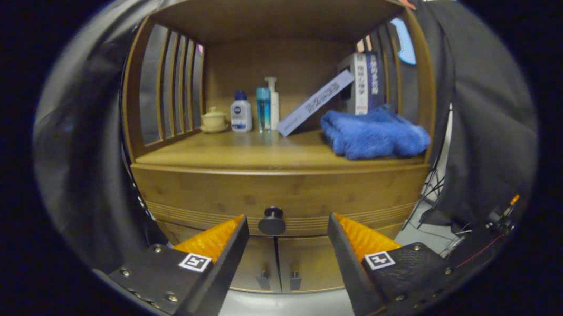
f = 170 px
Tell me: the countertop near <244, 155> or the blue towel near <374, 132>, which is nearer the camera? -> The blue towel
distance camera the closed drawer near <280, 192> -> 0.240 metres
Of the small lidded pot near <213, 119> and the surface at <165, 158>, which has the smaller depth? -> The surface at <165, 158>
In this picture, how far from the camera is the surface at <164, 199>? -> 0.255 metres
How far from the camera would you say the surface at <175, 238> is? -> 0.297 metres
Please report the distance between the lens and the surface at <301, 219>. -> 0.258 metres
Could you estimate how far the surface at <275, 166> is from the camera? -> 0.237 metres
